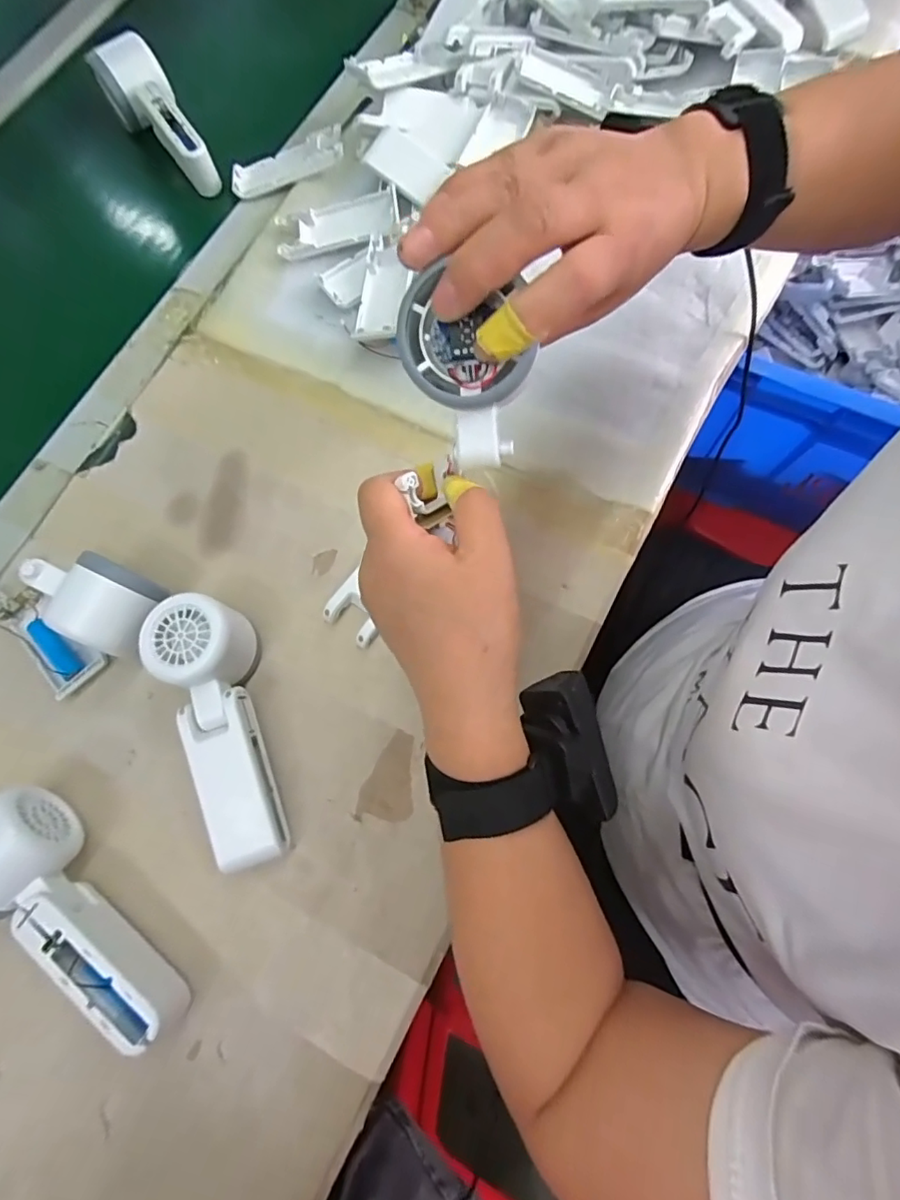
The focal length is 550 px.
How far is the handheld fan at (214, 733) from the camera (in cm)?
34.4
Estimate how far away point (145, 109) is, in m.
0.475
